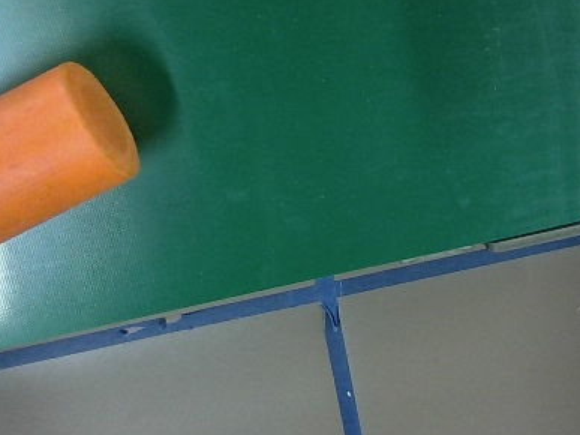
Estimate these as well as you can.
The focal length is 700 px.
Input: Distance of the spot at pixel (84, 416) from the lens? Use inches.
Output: Estimated at 15.7 in.
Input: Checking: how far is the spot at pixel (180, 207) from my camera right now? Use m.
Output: Estimated at 0.286 m.
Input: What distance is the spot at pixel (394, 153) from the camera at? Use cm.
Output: About 28.0 cm from the camera.
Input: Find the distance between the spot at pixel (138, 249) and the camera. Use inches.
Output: Maybe 11.5 in.
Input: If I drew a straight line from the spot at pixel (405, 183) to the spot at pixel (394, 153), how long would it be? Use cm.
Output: 1.4 cm or so.
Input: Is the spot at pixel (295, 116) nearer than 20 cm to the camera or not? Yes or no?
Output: no
